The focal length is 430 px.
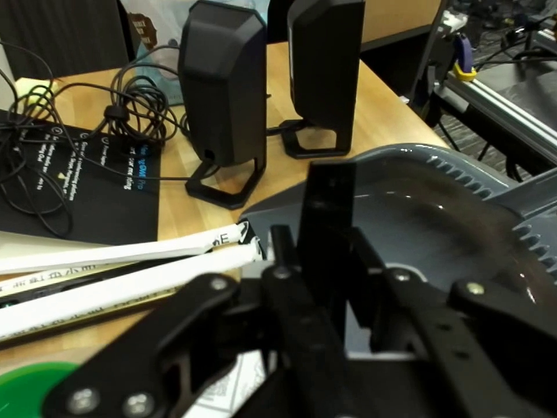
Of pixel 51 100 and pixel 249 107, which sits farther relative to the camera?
pixel 51 100

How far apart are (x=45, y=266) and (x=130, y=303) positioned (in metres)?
0.077

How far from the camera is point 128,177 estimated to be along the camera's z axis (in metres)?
0.410

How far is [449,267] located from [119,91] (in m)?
0.340

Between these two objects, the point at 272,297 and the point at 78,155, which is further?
the point at 78,155

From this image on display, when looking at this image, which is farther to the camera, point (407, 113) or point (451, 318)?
point (407, 113)

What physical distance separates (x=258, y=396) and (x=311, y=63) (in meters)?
0.352

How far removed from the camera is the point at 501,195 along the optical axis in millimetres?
331

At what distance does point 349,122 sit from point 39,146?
0.999 feet

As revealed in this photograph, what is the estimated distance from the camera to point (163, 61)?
44.0 centimetres

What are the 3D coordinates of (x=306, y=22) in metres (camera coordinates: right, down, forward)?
(0.023, -0.158, 0.363)

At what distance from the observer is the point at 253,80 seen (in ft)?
1.085

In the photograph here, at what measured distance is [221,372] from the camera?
0.384 ft

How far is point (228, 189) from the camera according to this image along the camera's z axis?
0.422 metres

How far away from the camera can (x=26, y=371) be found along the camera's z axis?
0.238 meters

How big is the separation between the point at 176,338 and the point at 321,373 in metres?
0.034

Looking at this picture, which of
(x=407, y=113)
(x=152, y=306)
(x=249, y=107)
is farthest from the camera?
(x=407, y=113)

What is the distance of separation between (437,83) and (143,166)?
594 mm

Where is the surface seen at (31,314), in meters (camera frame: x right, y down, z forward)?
(-0.175, 0.075, 0.287)

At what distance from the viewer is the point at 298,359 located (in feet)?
0.277

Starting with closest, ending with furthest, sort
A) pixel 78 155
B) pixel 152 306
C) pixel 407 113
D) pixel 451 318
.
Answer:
pixel 451 318 < pixel 152 306 < pixel 78 155 < pixel 407 113

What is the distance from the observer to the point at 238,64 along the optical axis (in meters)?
0.304

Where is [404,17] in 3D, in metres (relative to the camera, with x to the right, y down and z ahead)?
(0.403, -0.619, 1.413)
